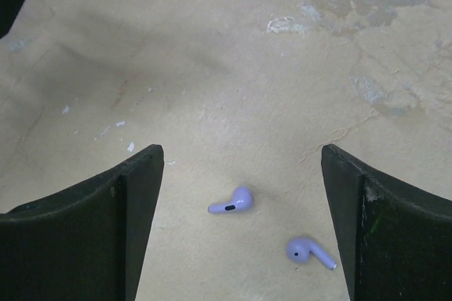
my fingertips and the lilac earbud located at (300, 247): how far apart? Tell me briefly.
From the end effector fingertips to the lilac earbud located at (300, 247) it is 9.1 centimeters.
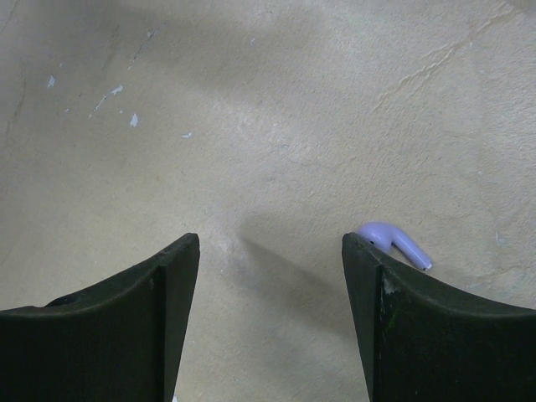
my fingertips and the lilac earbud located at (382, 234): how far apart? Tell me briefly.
From the end effector fingertips to the lilac earbud located at (382, 234) it is 4.9 centimeters.
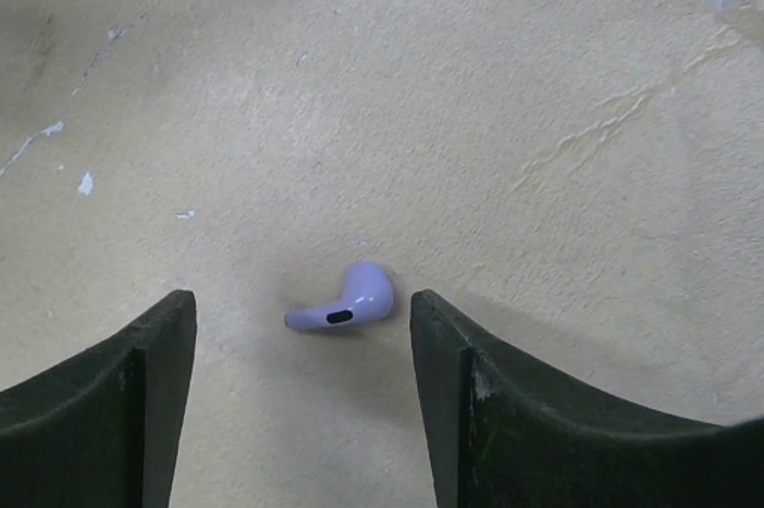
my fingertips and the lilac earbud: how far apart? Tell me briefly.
From the end effector fingertips to the lilac earbud it is 2.1 centimeters.
